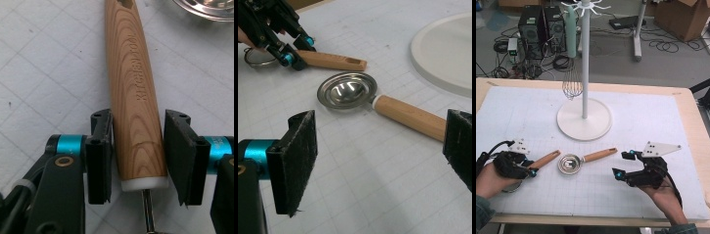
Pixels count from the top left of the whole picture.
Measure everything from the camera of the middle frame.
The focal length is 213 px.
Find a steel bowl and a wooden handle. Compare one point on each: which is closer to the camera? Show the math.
Steel bowl: at (347, 90), depth ≈ 26.2 cm
Wooden handle: at (411, 117), depth ≈ 20.4 cm
Depths: 20.4 < 26.2
Closer to the camera: wooden handle
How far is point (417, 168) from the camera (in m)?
0.185
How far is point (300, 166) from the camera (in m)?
0.082
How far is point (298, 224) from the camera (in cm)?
16.9
